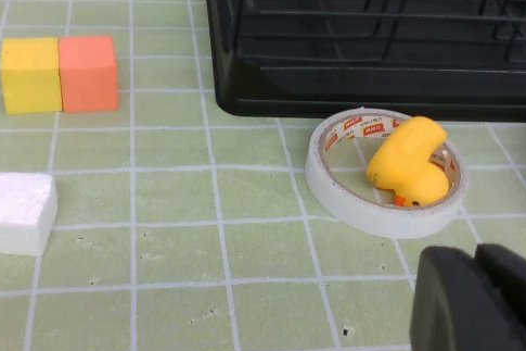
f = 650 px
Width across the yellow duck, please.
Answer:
4.5 centimetres.
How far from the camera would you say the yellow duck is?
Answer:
38.8 centimetres.
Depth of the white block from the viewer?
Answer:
34.2 centimetres.
